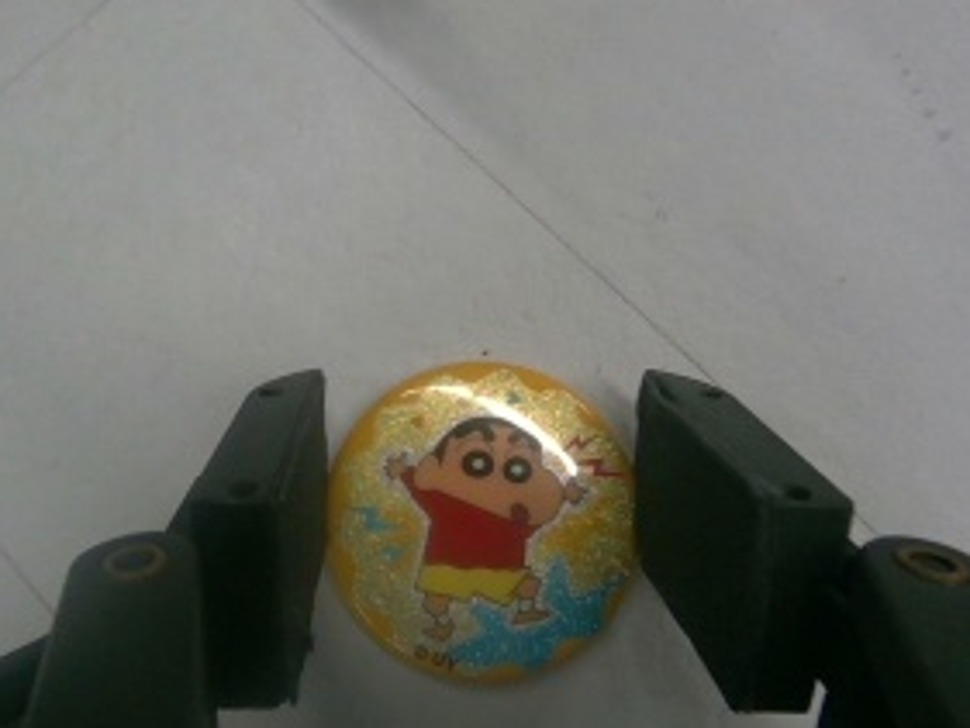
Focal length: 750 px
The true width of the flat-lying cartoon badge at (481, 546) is 0.035 m.
